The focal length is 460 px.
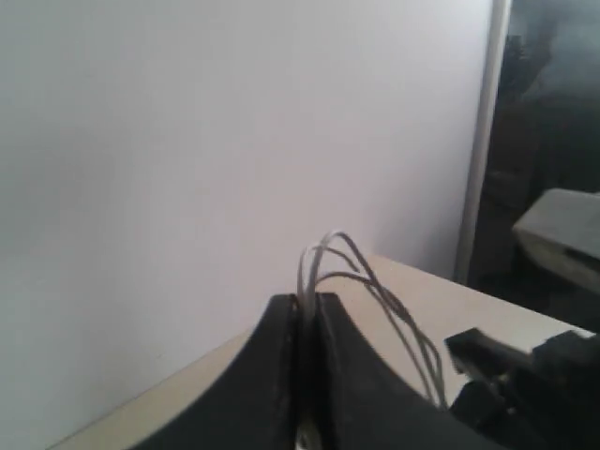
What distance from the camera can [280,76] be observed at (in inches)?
25.99

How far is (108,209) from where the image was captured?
50.8 centimetres

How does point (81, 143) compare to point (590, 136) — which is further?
point (590, 136)

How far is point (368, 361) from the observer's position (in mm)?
83

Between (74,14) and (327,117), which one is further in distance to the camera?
(327,117)

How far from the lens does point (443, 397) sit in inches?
24.74

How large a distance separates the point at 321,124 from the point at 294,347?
68.6cm

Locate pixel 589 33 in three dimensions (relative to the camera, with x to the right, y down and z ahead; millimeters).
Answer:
(1359, -800, 2177)

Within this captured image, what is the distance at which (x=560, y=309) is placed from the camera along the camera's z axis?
2272 millimetres

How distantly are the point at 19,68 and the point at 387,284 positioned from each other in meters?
0.726

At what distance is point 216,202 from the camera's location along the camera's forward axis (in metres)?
0.625

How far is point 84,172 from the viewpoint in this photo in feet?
1.565

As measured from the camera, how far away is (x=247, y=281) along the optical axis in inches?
28.34

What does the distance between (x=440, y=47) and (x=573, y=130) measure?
1730mm

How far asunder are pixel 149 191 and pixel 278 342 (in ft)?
1.590

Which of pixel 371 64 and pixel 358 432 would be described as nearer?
pixel 358 432

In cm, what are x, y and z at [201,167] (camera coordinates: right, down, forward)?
(-12.4, -4.7, 59.0)
